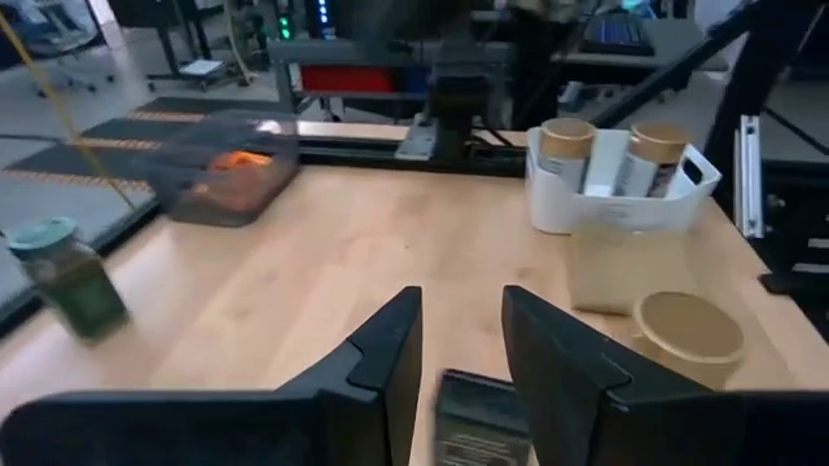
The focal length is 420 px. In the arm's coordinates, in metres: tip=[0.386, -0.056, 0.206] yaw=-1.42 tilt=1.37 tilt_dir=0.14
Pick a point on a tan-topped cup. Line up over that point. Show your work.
Tan-topped cup: at (689, 337)
Going straight down, the gripper lands: below the picture
Error right in the picture ≈ 0.141 m
Error up in the picture ≈ 0.085 m
Picture right, in the arm's axes = (cos(yaw), sin(yaw)) = (cos(-1.42), sin(-1.42)) = (0.150, -0.989)
Picture up, in the arm's axes = (-sin(yaw), cos(yaw)) = (0.989, 0.150)
Move = error right · picture right + error up · picture up = 0.141 · (0.150, -0.989) + 0.085 · (0.989, 0.150) = (0.105, -0.127) m
New position = tip + move = (0.386, -0.056) + (0.105, -0.127) = (0.491, -0.183) m
Distance to move = √(0.105² + (-0.127)²) = 0.165 m
Lined up to begin with (within 0.02 m)? 0.165 ≥ 0.02, so no
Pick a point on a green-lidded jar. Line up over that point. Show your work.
Green-lidded jar: at (61, 263)
Going straight down, the gripper lands: below the picture
Error right in the picture ≈ -0.293 m
Error up in the picture ≈ 0.188 m
Picture right, in the arm's axes = (cos(yaw), sin(yaw)) = (cos(-1.42), sin(-1.42)) = (0.150, -0.989)
Picture up, in the arm's axes = (-sin(yaw), cos(yaw)) = (0.989, 0.150)
Move = error right · picture right + error up · picture up = -0.293 · (0.150, -0.989) + 0.188 · (0.989, 0.150) = (0.142, 0.318) m
New position = tip + move = (0.386, -0.056) + (0.142, 0.318) = (0.528, 0.262) m
Distance to move = √(0.142² + 0.318²) = 0.348 m
Lined up to begin with (within 0.02 m)? 0.348 ≥ 0.02, so no
